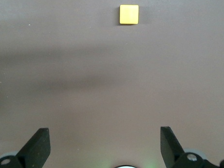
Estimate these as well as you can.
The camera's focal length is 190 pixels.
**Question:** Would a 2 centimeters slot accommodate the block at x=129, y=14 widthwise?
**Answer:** No.

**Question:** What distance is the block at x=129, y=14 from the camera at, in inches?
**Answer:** It's about 20.3 inches away.

